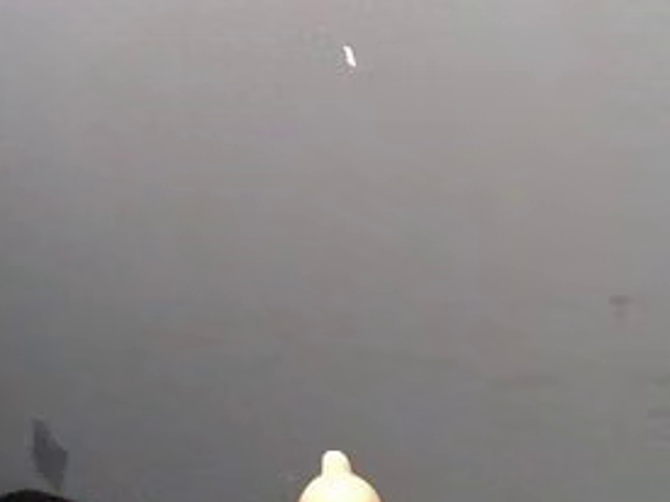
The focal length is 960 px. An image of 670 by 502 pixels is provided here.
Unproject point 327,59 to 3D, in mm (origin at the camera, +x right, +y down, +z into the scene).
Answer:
(-5, -105, 528)

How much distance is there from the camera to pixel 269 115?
1.870 ft

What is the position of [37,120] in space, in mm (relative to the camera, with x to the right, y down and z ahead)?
(-227, -100, 723)

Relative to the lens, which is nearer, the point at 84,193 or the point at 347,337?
the point at 347,337

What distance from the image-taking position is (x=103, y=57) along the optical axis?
2.129 feet

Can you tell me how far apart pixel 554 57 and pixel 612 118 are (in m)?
0.04

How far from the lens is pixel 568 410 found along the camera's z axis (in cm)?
50.7

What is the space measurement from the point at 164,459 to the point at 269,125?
1.095ft

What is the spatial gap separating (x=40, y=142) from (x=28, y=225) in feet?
0.29

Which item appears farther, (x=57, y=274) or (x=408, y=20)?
(x=57, y=274)

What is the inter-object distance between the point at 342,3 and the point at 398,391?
0.23m

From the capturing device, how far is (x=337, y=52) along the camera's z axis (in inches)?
20.53

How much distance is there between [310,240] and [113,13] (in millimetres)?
204

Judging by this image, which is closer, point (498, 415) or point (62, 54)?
point (498, 415)

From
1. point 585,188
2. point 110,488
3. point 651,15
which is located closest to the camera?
point 651,15

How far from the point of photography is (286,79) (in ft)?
1.81

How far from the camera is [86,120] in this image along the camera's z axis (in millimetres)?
685

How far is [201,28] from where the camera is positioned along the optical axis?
0.58m

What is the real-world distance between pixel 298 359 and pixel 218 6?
0.754 feet

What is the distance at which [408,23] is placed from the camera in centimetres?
48.7

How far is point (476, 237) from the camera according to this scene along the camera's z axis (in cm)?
50.7

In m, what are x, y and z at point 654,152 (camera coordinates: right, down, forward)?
(0.140, -0.044, 0.430)

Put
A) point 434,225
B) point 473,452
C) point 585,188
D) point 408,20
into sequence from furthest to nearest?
point 473,452 → point 434,225 → point 408,20 → point 585,188
